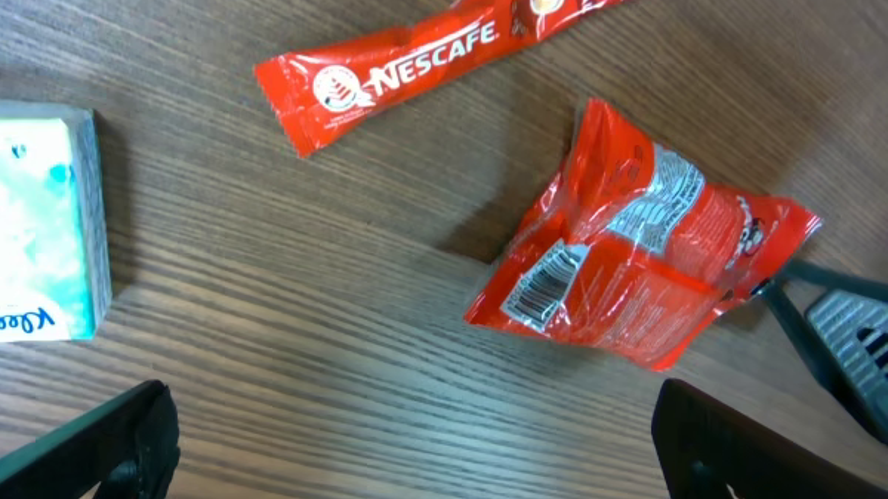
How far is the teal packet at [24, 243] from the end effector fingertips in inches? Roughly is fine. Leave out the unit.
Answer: 5
